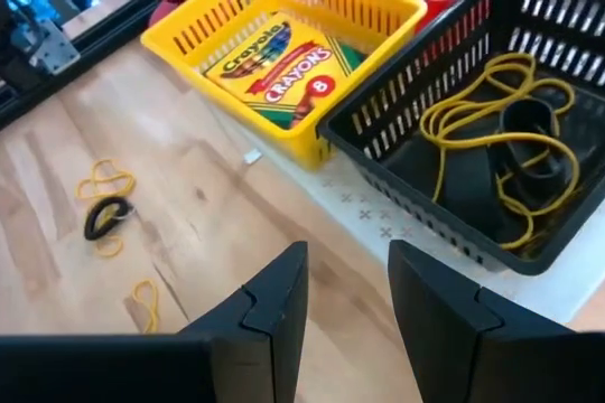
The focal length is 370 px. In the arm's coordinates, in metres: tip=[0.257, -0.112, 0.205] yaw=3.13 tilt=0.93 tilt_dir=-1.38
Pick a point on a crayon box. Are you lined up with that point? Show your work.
Crayon box: at (284, 62)
Going straight down, the gripper lands at: (405, 361)
Gap right in the picture ≈ -0.047 m
Gap up in the picture ≈ 0.155 m
Picture right, in the arm's axes = (cos(yaw), sin(yaw)) = (cos(3.13), sin(3.13)) = (-1.000, 0.012)
Picture up, in the arm's axes = (-sin(yaw), cos(yaw)) = (-0.012, -1.000)
Move = gap right × picture right + gap up × picture up = -0.047 × (-1.000, 0.012) + 0.155 × (-0.012, -1.000) = (0.045, -0.156) m
New position = tip + move = (0.257, -0.112) + (0.045, -0.156) = (0.302, -0.268) m
Distance to move = √(0.045² + (-0.156)²) = 0.162 m
Lined up (within 0.02 m)? 0.162 ≥ 0.02, so no
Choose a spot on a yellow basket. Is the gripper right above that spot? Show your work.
Yellow basket: at (223, 27)
Going straight down, the gripper lands at: (405, 361)
Gap right in the picture ≈ -0.095 m
Gap up in the picture ≈ 0.207 m
Picture right, in the arm's axes = (cos(yaw), sin(yaw)) = (cos(3.13), sin(3.13)) = (-1.000, 0.012)
Picture up, in the arm's axes = (-sin(yaw), cos(yaw)) = (-0.012, -1.000)
Move = gap right × picture right + gap up × picture up = -0.095 × (-1.000, 0.012) + 0.207 × (-0.012, -1.000) = (0.093, -0.208) m
New position = tip + move = (0.257, -0.112) + (0.093, -0.208) = (0.350, -0.320) m
Distance to move = √(0.093² + (-0.208)²) = 0.228 m
Lined up (within 0.02 m)? 0.228 ≥ 0.02, so no
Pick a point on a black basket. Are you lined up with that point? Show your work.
Black basket: at (593, 67)
Going straight down, the gripper lands at: (405, 361)
Gap right in the picture ≈ 0.130 m
Gap up in the picture ≈ 0.132 m
Picture right, in the arm's axes = (cos(yaw), sin(yaw)) = (cos(3.13), sin(3.13)) = (-1.000, 0.012)
Picture up, in the arm's axes = (-sin(yaw), cos(yaw)) = (-0.012, -1.000)
Move = gap right × picture right + gap up × picture up = 0.130 × (-1.000, 0.012) + 0.132 × (-0.012, -1.000) = (-0.132, -0.130) m
New position = tip + move = (0.257, -0.112) + (-0.132, -0.130) = (0.125, -0.242) m
Distance to move = √((-0.132)² + (-0.130)²) = 0.185 m
Lined up (within 0.02 m)? 0.185 ≥ 0.02, so no
